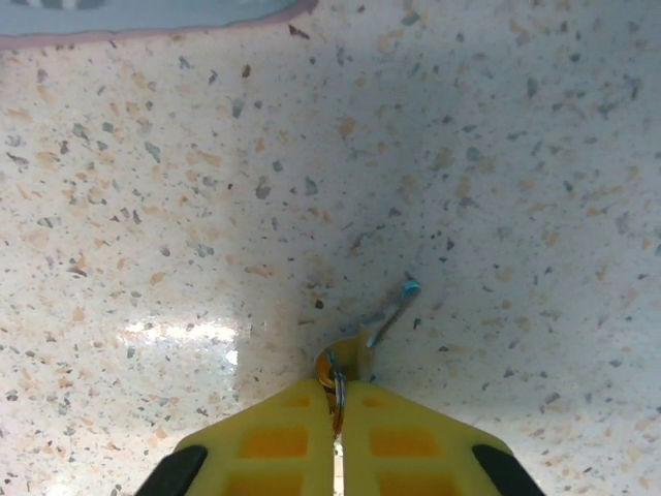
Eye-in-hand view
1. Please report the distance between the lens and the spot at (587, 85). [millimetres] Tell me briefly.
The spot at (587, 85) appears at a camera distance of 76 mm.
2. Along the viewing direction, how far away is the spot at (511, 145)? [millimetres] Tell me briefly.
The spot at (511, 145) lies at roughly 79 mm from the camera.
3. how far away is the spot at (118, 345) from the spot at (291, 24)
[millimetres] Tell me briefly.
The spot at (291, 24) and the spot at (118, 345) sit about 79 mm from each other.
